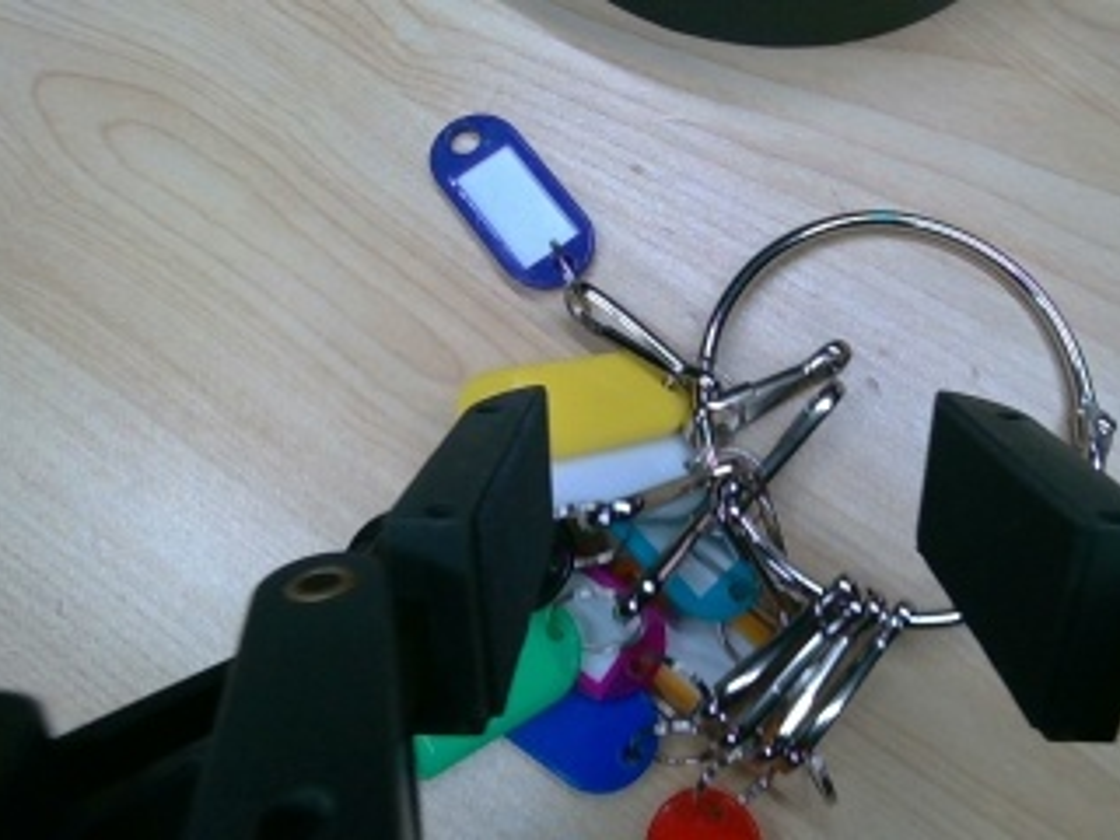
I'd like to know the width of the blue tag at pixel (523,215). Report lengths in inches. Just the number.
0.8
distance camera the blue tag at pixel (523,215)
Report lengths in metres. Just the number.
0.165
